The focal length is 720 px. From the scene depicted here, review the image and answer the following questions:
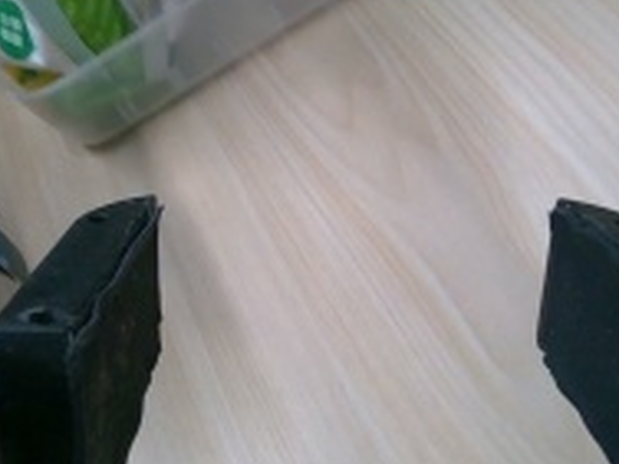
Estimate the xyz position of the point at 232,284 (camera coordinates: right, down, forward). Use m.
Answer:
(-0.029, 0.020, 0.271)

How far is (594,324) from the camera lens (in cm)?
9.2

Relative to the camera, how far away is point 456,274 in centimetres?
24.7

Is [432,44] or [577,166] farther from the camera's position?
[432,44]

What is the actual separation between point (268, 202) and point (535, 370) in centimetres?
11.7

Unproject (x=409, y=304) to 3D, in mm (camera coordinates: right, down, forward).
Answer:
(34, 24, 247)

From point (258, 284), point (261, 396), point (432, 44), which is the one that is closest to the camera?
point (261, 396)

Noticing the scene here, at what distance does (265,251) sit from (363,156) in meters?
0.05

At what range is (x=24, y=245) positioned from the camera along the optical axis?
0.31 meters

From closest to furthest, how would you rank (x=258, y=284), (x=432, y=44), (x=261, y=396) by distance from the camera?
1. (x=261, y=396)
2. (x=258, y=284)
3. (x=432, y=44)

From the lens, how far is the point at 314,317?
0.837 ft

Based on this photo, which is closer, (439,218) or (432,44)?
(439,218)

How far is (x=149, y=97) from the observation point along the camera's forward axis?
0.31m

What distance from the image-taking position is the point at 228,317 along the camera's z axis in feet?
0.87

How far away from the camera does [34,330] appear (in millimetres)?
67

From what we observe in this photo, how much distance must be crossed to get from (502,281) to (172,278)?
12.4 cm

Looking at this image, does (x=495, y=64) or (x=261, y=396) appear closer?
(x=261, y=396)

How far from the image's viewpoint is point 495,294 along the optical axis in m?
0.24

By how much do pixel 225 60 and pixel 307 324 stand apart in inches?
5.09

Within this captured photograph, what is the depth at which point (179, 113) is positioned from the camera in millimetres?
321

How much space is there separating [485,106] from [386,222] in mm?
60

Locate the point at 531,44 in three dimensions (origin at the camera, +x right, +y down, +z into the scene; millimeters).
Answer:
(87, -74, 281)

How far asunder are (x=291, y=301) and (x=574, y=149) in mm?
114
